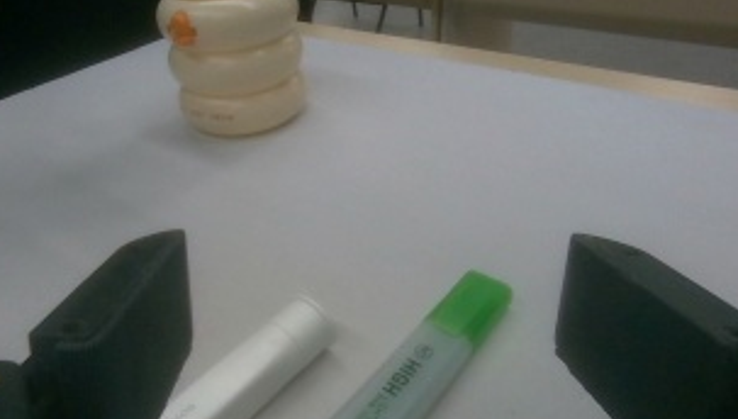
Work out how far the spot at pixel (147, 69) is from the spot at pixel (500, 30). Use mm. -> 1496 mm
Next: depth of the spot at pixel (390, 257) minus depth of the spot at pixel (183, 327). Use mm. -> 188 mm
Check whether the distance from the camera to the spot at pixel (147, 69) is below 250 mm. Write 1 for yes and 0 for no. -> 0
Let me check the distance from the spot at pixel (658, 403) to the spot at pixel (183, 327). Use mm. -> 76 mm
